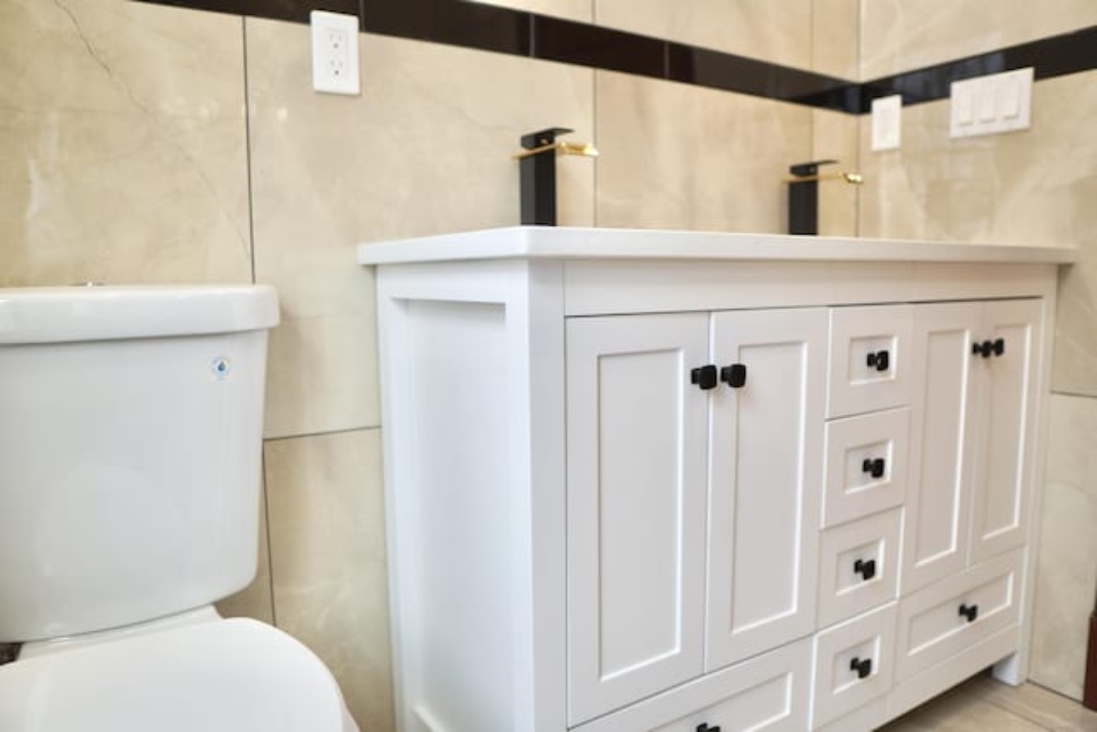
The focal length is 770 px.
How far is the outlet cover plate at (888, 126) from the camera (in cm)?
173.7
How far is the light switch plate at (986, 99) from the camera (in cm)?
154.1
